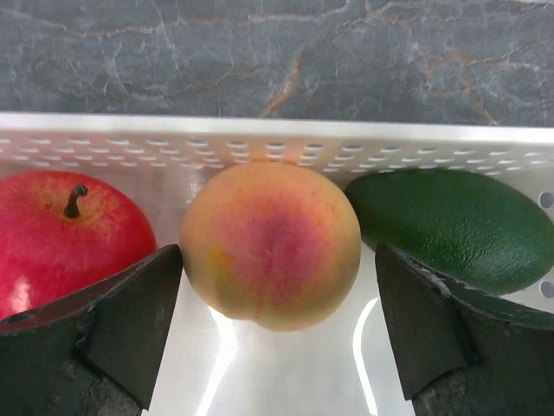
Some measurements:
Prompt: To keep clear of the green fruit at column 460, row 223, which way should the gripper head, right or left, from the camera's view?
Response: left

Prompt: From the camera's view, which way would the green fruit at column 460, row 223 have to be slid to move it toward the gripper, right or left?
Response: left

